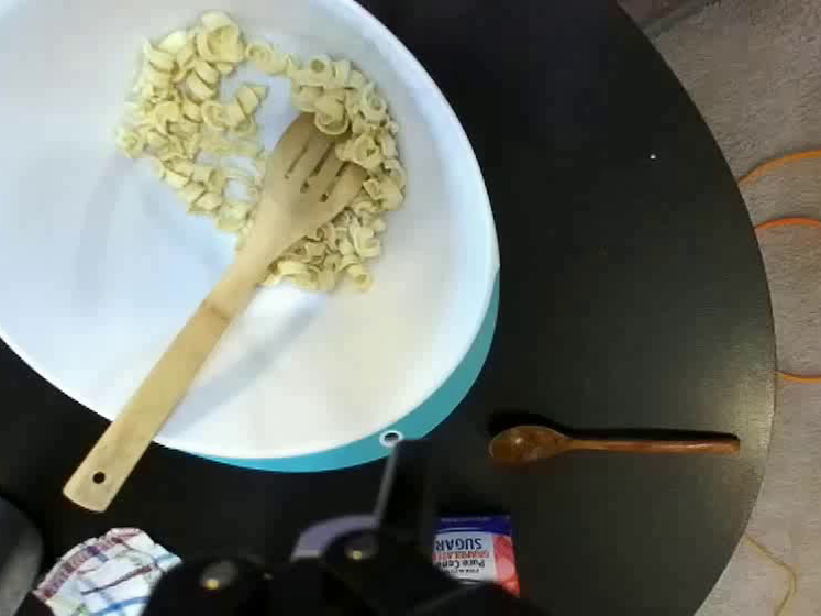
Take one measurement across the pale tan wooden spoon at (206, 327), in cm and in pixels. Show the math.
True span ≈ 27.4 cm
Edge pixels: (83, 506), (334, 144)
Apparent span = √((334 - 83)² + (506 - 144)²) = 441 px
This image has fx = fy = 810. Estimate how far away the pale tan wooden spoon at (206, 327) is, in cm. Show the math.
Depth = focal length · true span / apparent span = 810 · 27.4 / 441 = 50.3 cm
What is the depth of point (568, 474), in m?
0.750
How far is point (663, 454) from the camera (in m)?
0.745
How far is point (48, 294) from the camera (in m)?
0.472
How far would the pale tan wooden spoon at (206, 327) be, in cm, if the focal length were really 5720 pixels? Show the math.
Depth = focal length · true span / apparent span = 5720 · 27.4 / 441 = 355.4 cm
